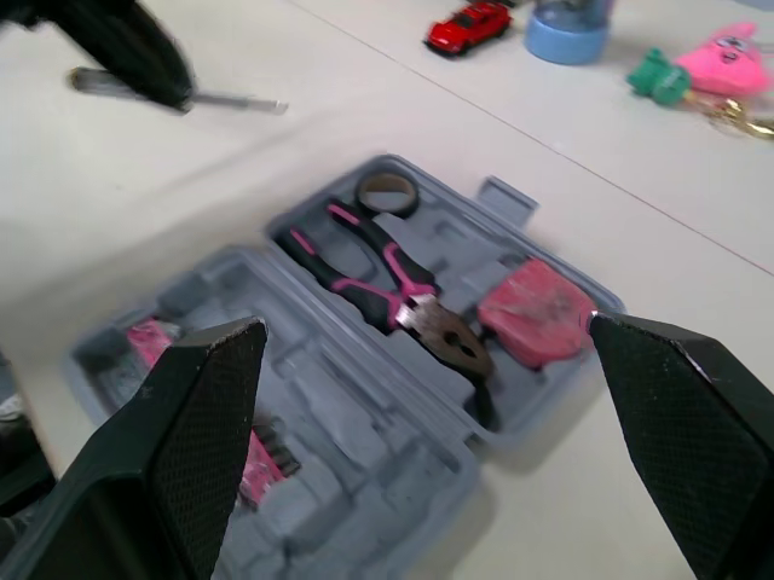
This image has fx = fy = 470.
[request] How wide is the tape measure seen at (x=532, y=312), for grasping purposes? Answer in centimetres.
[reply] 5.9cm
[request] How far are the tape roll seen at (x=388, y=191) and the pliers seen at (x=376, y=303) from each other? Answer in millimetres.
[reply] 105mm
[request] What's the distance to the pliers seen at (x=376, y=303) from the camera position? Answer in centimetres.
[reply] 27.3cm
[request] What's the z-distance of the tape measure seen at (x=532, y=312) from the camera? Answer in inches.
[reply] 10.3in
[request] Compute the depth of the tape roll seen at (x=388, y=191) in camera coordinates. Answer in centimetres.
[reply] 34.2cm
